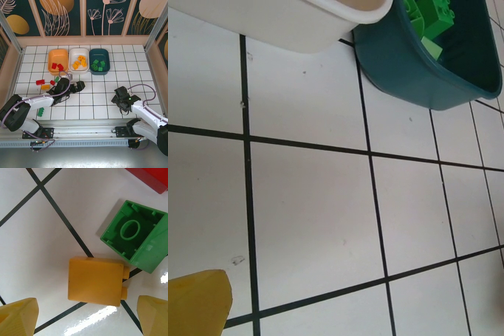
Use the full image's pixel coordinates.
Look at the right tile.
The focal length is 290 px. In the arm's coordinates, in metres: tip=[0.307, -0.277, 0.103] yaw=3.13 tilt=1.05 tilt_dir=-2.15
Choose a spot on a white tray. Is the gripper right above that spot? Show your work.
White tray: at (283, 22)
Going straight down, the gripper lands at: (255, 284)
Gap right in the image: about -0.020 m (measured parallel to the ground, though from here the point appears right of the landing spot)
Gap up in the image: about 0.144 m
Image right, in the arm's axes = (cos(yaw), sin(yaw)) = (cos(3.13), sin(3.13)) = (-1.000, 0.012)
Image up, in the arm's axes = (-sin(yaw), cos(yaw)) = (-0.012, -1.000)
Move = gap right * image right + gap up * image up = -0.020 * (-1.000, 0.012) + 0.144 * (-0.012, -1.000) = (0.018, -0.144) m
Target = tip + move = (0.307, -0.277) + (0.018, -0.144) = (0.325, -0.421) m
Distance to move = sqrt(0.018^2 + (-0.144)^2) = 0.145 m
Lined up (within 0.02 m)? 0.145 >= 0.02, so no
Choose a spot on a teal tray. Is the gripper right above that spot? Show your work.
Teal tray: at (430, 67)
Going straight down, the gripper lands at: (255, 284)
Gap right in the image: about 0.080 m
Gap up in the image: about 0.151 m
Image right, in the arm's axes = (cos(yaw), sin(yaw)) = (cos(3.13), sin(3.13)) = (-1.000, 0.012)
Image up, in the arm's axes = (-sin(yaw), cos(yaw)) = (-0.012, -1.000)
Move = gap right * image right + gap up * image up = 0.080 * (-1.000, 0.012) + 0.151 * (-0.012, -1.000) = (-0.082, -0.150) m
Target = tip + move = (0.307, -0.277) + (-0.082, -0.150) = (0.225, -0.427) m
Distance to move = sqrt((-0.082)^2 + (-0.150)^2) = 0.171 m
Lined up (within 0.02 m)? 0.171 >= 0.02, so no
